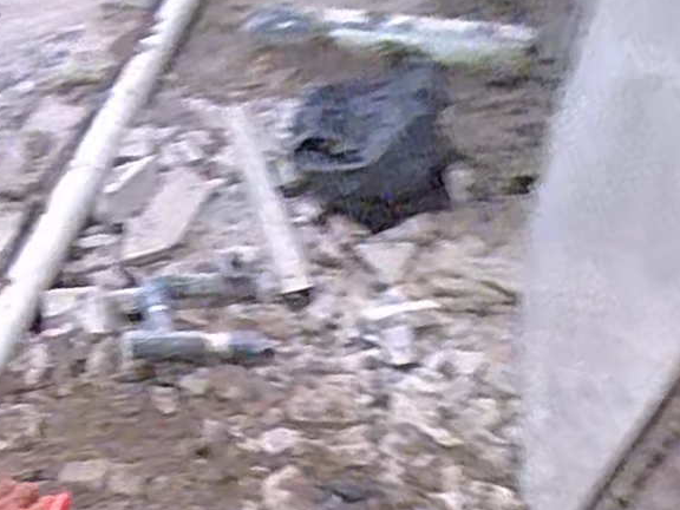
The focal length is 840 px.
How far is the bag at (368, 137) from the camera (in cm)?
106.5
